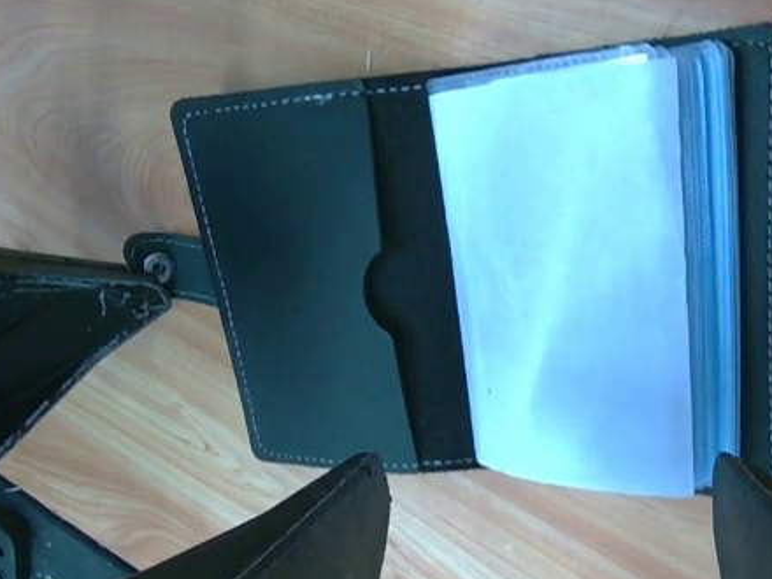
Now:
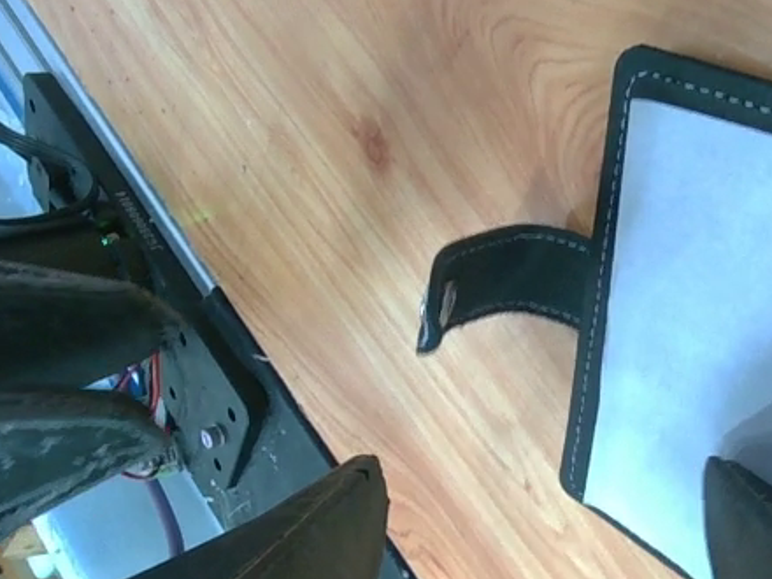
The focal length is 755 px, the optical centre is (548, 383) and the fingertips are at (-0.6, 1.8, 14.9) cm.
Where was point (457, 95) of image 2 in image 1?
[62, 195]
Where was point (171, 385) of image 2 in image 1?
out of view
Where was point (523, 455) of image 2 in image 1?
[197, 425]
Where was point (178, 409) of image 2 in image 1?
out of view
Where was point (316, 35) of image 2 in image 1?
out of view
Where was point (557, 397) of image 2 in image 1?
[213, 375]
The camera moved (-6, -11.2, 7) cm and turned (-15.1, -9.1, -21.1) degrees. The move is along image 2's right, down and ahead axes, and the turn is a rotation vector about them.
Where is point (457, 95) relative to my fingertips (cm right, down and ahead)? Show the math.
In image 1: (62, 195)
Lens distortion: small
Corrected for the turn = (62, 195) rotated by (15.1, 9.1, 21.1) degrees = (302, -165)
Disparity in y = -165 − 95 = -260 px
Pixels from centre = -165 − 383 = -548 px
Depth = (focal length × move down − pixels from centre × move ahead) / disparity = (755 × (-11.2) − (-548) × 7) / (-260) = (-8456 − (-3836)) / (-260) = -4620 / (-260) = 17.8 cm
Right of the camera = (x − centre x) × depth / focal length = (457 − 548) × 17.8 / 755 = -2.1 cm
Down from the camera = (y − centre y) × depth / focal length = (95 − 383) × 17.8 / 755 = -6.8 cm
From the fingertips = (right, down, depth) − fingertips = (-2.1, -6.8, 17.8) − (-0.6, 1.8, 14.9) = (-1.5, -8.6, 2.9) cm
Between the fingers? no
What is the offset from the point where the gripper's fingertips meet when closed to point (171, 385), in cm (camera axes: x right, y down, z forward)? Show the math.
In image 1: out of view, so can't triangulate
Depth by eye ≈ 33.6 cm
Right of the camera = (x − centre x) × depth / focal length = (171 − 548) × 33.6 / 755 = -16.8 cm
Down from the camera = (y − centre y) × depth / focal length = (385 − 383) × 33.6 / 755 = 0.1 cm
From the fingertips = (right, down, depth) − fingertips = (-16.8, 0.1, 33.6) − (-0.6, 1.8, 14.9) = (-16.2, -1.7, 18.7) cm
Between the fingers? no
